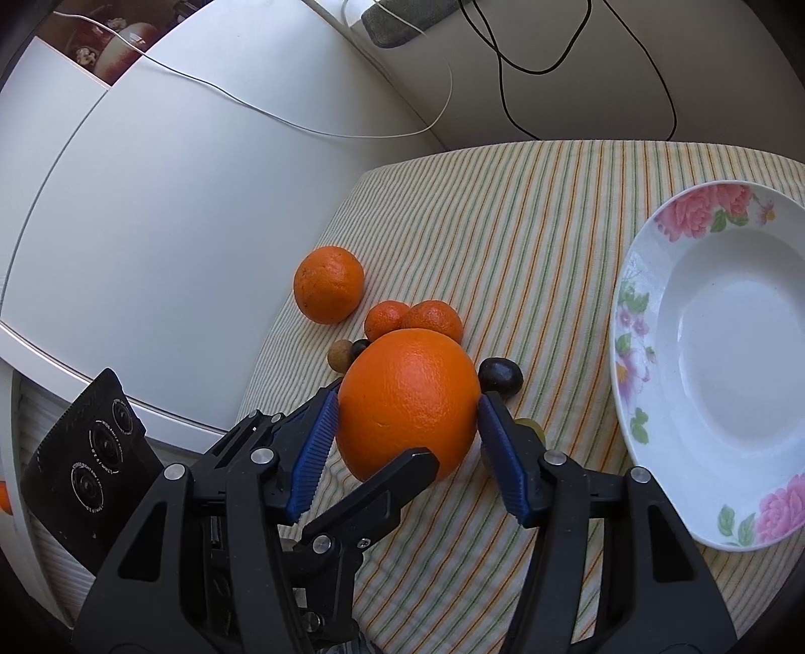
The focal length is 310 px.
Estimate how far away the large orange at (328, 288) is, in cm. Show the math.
Real span: about 6.9 cm
Opposite edges: (328, 246), (328, 324)
Span in pixels = 324 - 246 = 78 px
Depth = focal length * real span / span in pixels = 310 * 6.9 / 78 = 27.4 cm
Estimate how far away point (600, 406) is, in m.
0.126
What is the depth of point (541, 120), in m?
0.355
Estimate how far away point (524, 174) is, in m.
0.218
